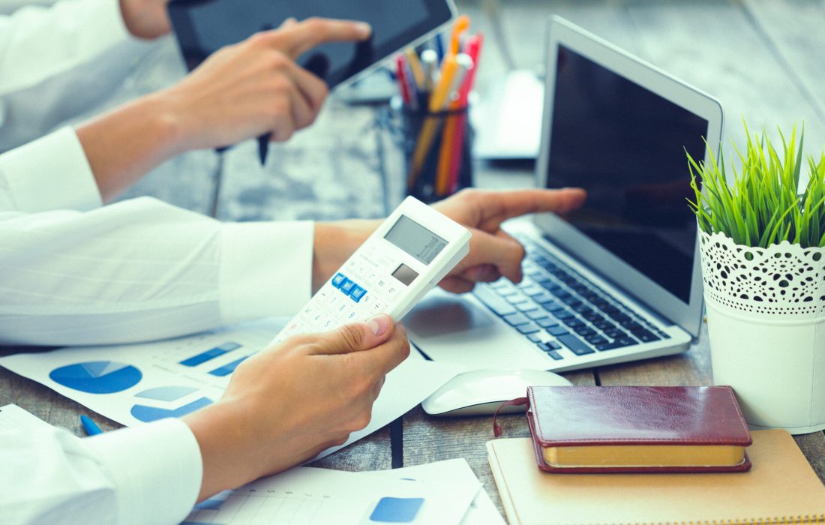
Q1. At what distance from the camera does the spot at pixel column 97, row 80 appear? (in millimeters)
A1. 1541 millimeters

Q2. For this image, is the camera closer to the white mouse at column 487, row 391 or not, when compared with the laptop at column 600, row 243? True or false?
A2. true

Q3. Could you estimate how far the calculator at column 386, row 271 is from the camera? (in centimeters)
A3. 103.0 centimeters

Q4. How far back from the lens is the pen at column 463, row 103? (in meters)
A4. 1.382 meters

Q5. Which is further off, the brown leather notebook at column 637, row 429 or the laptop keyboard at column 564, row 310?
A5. the laptop keyboard

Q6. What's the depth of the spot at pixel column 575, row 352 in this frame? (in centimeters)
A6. 109.4 centimeters

